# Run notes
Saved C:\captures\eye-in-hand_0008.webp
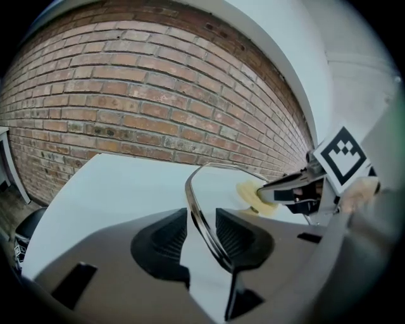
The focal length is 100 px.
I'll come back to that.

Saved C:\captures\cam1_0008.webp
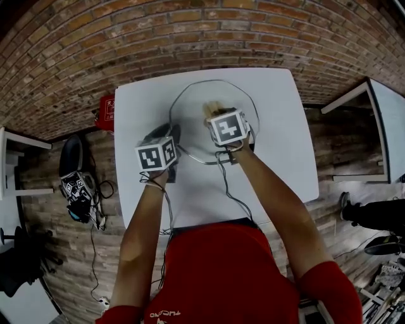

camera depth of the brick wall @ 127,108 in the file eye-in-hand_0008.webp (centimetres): 29
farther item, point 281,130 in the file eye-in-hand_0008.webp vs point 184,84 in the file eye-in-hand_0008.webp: point 281,130 in the file eye-in-hand_0008.webp
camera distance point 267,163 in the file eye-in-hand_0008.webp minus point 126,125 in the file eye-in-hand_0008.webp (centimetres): 45
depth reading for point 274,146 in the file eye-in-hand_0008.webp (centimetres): 69
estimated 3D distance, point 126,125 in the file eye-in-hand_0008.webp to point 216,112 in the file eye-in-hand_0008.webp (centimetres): 40
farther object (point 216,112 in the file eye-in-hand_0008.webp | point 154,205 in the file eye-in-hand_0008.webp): point 216,112 in the file eye-in-hand_0008.webp
